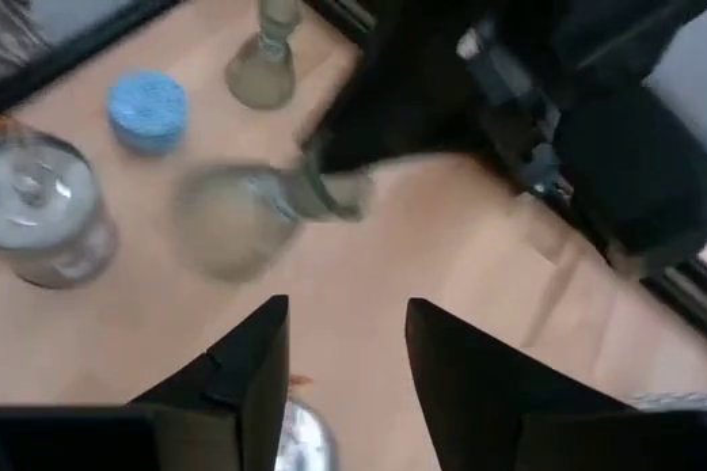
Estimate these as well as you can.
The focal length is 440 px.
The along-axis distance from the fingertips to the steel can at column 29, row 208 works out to 14 centimetres.
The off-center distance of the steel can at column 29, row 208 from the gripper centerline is 17 centimetres to the left.
